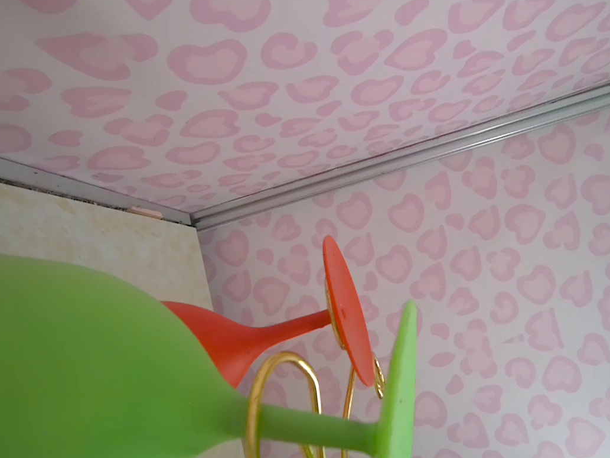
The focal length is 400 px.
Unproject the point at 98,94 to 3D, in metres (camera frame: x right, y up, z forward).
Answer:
(-0.191, 0.118, 0.431)

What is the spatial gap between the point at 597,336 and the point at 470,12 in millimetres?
605

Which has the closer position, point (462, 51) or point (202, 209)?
point (462, 51)

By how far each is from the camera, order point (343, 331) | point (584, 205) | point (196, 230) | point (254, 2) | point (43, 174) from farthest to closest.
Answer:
point (196, 230)
point (584, 205)
point (43, 174)
point (254, 2)
point (343, 331)

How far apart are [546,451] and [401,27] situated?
0.733m

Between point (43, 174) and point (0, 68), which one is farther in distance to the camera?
point (43, 174)

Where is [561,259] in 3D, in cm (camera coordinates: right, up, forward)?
(49.5, -5.5, 69.1)

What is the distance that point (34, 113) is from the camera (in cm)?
43.7

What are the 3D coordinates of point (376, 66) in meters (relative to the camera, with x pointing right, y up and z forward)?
(0.089, 0.182, 0.485)

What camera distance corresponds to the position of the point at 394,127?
0.664m

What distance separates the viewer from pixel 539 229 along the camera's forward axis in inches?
27.81

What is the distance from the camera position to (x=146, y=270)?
637 millimetres

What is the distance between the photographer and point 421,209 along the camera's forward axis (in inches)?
30.20

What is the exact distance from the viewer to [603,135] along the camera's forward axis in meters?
0.689

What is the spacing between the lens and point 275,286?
82.8 cm

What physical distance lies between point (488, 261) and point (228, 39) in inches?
22.92

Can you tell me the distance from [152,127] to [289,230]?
14.64 inches

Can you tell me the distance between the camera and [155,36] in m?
0.371

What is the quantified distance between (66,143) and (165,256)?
0.237m

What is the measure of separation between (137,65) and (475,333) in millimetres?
662

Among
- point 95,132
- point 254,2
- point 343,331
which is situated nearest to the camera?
point 343,331

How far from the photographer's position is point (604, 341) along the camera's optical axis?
2.159 feet

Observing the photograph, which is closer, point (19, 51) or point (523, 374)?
point (19, 51)
